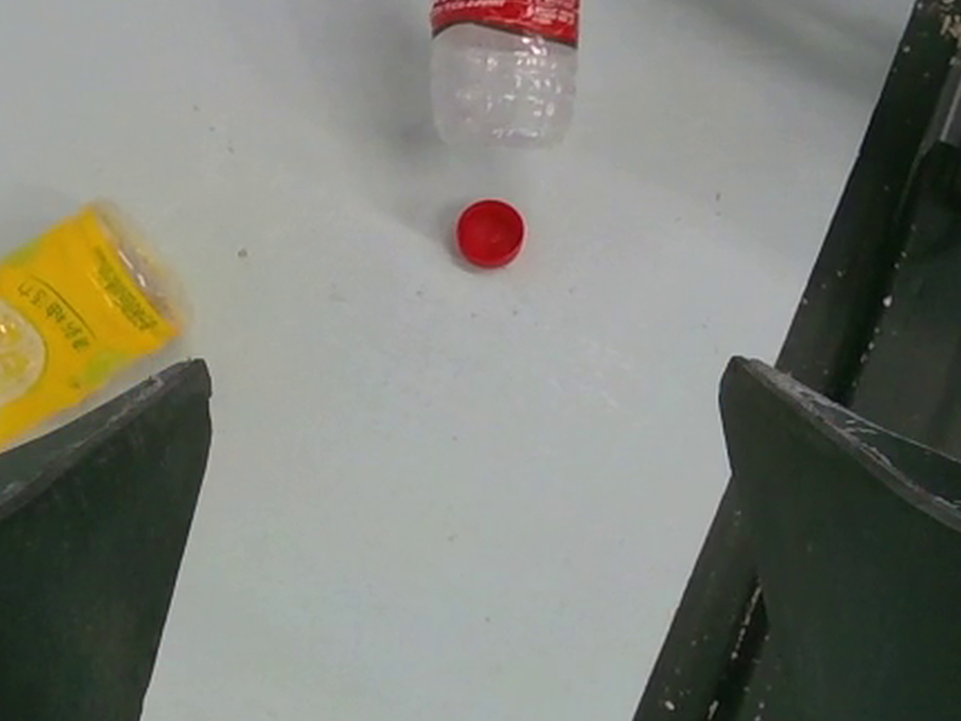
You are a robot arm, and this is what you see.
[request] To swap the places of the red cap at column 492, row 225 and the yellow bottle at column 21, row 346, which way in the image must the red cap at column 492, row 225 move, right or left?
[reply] left
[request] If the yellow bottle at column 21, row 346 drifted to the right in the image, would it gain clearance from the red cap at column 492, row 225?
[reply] no
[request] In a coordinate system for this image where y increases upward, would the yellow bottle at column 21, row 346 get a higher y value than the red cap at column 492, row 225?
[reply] no
